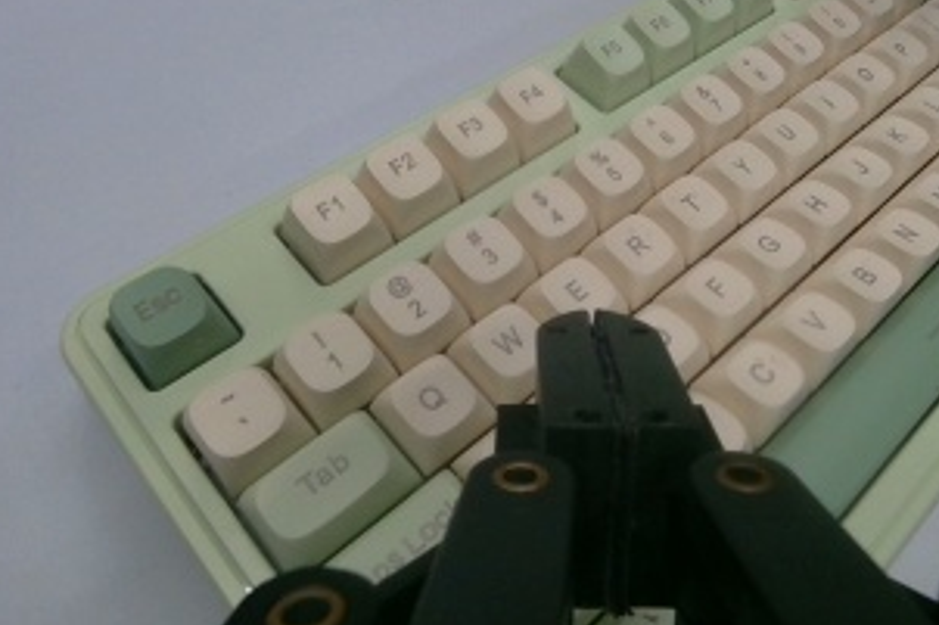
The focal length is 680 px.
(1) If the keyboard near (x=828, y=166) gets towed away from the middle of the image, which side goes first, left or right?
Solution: right
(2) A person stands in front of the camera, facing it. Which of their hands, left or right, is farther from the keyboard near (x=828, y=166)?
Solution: right
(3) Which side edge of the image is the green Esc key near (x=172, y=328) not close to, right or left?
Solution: right
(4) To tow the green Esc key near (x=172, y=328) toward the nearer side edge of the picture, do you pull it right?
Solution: no
